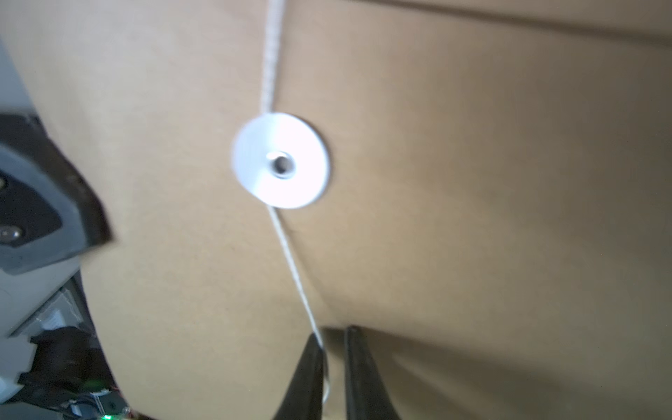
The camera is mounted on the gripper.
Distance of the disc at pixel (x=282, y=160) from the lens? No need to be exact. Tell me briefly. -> It's 68 mm away.
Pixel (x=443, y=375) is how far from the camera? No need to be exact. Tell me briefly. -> Estimated at 89 mm.
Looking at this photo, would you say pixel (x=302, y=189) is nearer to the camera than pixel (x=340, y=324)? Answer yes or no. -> yes
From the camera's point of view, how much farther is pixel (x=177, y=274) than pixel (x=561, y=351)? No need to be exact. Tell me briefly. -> By about 24 mm.
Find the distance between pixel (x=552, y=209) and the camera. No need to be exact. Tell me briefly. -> About 59 mm.
